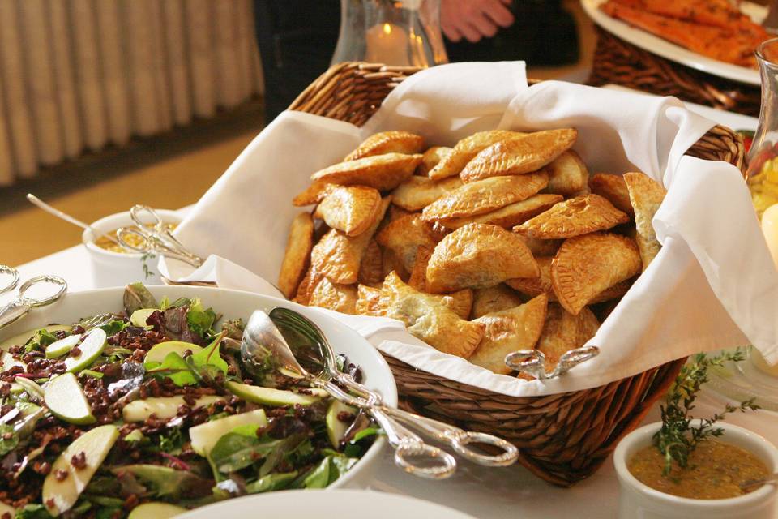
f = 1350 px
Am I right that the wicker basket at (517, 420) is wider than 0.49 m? Nope
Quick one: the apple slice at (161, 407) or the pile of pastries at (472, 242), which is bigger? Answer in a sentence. I'd go with the pile of pastries.
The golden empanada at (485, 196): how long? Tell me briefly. Around 0.123 m long.
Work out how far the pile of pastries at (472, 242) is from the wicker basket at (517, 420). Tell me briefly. Around 0.198 m, point to point.
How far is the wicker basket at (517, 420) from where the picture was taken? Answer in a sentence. It's about 1.078 m away.
